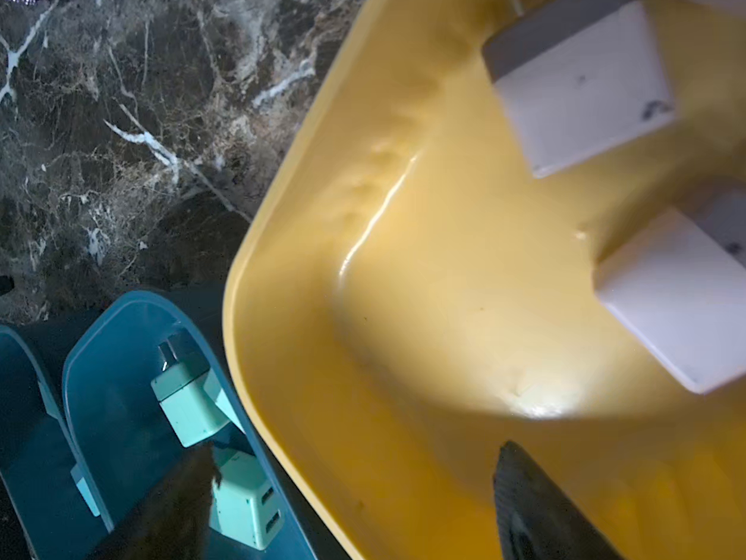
Sideways distance, fingertips to the yellow bin located at (x=430, y=272)? Use a full sentence. -> The left/right gap between the gripper fingers and the yellow bin located at (x=430, y=272) measures 3.6 cm to the right.
Along the approach vector, what's the offset from the TCP to the yellow bin located at (x=430, y=272)? Use a full sentence. -> In the pointing direction, the distance still to close between the jaws and the yellow bin located at (x=430, y=272) is 9.2 cm.
